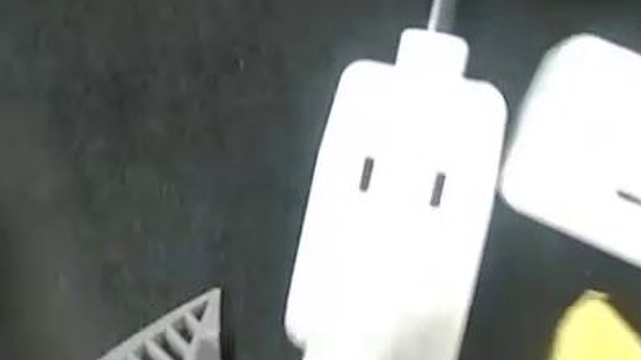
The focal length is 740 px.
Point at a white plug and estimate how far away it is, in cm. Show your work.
Location: (405, 176)
Edges: (309, 201), (484, 239)
Apparent span = √((484 − 309)² + (239 − 201)²) = 179 px
True span ≈ 2.8 cm
Distance = focal length × true span / apparent span = 740 × 2.8 / 179 = 11.6 cm
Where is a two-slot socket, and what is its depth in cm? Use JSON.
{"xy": [369, 162], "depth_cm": 11.9}
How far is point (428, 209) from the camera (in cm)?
11.8
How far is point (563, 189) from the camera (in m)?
0.119
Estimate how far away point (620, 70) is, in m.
0.115
